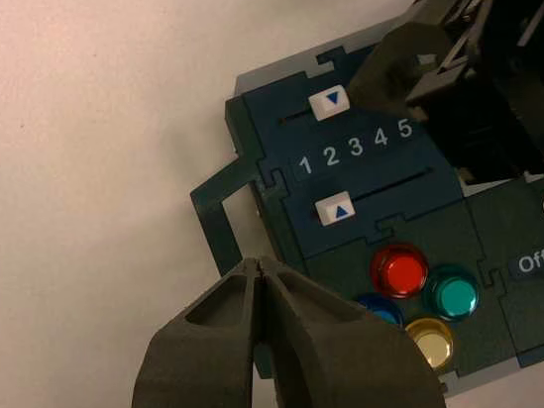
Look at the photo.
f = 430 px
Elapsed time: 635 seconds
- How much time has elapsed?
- 635 seconds have elapsed.
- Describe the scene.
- A dark control panel made of interlocking pieces lies on a pale surface, seen from above. It has two sliders with white knobs, a row of numbers and a cluster of round coloured buttons. Dark gripper fingers reach in from the bottom, and another dark mechanical object covers the upper right.
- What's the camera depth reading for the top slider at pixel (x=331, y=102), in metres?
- About 0.228 m
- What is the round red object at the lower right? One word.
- Button
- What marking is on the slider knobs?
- Each white knob is marked with a blue triangle.
